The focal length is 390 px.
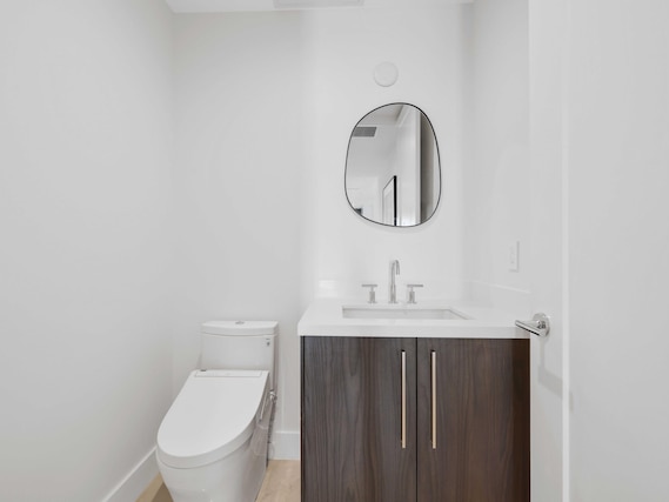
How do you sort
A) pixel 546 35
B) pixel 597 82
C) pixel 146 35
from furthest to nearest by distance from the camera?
1. pixel 146 35
2. pixel 546 35
3. pixel 597 82

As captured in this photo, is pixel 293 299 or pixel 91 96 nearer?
pixel 91 96

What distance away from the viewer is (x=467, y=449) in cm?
126

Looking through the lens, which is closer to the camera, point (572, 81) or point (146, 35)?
point (572, 81)

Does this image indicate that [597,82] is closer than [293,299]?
Yes

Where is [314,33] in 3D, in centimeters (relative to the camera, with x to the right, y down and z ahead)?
(-11, -114, 206)

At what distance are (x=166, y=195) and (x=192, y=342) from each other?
31.4 inches

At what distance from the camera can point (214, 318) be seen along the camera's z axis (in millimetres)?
2088

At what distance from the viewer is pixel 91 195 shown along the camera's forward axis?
1433 mm

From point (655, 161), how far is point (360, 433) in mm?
1051

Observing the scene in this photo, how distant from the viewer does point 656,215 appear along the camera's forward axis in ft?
2.12

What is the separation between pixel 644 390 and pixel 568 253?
31cm

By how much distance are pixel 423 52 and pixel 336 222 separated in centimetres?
98

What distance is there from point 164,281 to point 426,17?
6.29 feet

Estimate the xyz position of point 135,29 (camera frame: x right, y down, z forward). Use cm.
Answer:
(-90, -100, 175)

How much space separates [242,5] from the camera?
2.01 meters

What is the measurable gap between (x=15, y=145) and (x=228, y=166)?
3.47ft

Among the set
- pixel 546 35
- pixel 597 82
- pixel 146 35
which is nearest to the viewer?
pixel 597 82

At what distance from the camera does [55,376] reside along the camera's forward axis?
1251 millimetres

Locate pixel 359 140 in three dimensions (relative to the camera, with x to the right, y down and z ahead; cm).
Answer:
(13, -58, 206)

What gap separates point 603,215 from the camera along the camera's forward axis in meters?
0.77

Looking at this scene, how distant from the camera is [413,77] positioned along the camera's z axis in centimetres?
205

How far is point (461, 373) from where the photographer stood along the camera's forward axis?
1274mm
